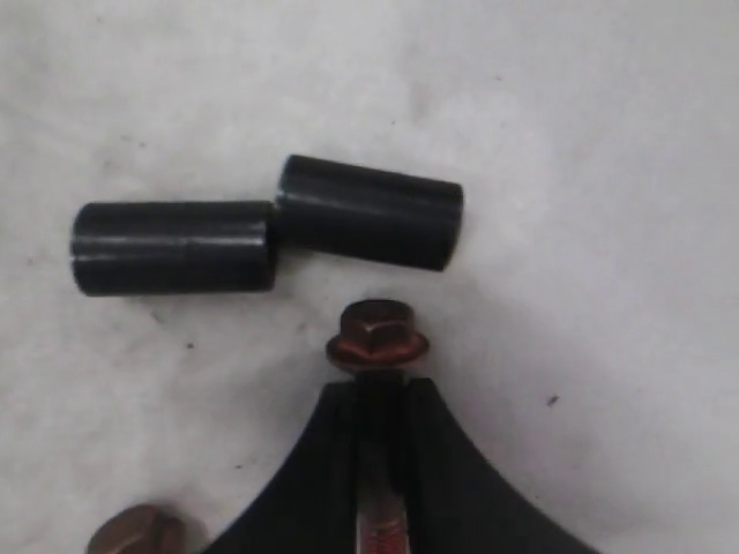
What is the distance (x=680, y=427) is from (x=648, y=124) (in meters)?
0.060

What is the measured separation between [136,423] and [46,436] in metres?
0.017

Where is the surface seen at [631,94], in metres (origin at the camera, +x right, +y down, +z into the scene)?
(0.045, -0.028, 0.100)

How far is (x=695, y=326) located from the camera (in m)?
0.109

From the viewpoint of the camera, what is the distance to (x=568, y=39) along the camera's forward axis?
0.098 metres

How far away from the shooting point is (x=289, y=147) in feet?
0.323

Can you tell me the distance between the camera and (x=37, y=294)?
10.1 cm

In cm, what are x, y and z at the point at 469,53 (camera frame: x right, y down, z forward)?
(1.7, -3.4, 9.7)

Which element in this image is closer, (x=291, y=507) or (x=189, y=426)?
(x=291, y=507)

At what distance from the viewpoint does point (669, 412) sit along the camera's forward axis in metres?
0.112

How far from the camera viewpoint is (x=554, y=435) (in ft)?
0.367

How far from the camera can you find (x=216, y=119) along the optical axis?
9.7 centimetres

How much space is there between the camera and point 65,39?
0.305ft

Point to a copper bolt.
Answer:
(378, 339)

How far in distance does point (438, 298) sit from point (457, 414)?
0.024 metres

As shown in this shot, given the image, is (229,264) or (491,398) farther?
(491,398)

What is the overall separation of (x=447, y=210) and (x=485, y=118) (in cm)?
2.1

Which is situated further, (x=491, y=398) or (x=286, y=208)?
(x=491, y=398)
